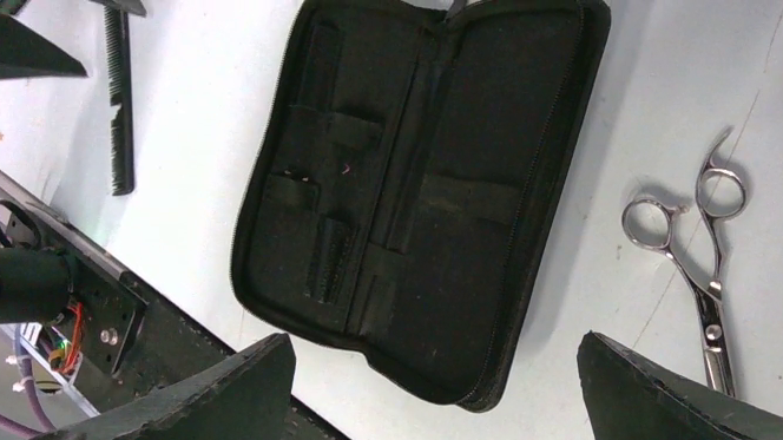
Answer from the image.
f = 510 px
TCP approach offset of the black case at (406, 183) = 163 mm.
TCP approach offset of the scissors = 102 mm.
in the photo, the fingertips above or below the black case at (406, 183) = Below.
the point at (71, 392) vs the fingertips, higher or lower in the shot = Lower.
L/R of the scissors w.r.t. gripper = Right.
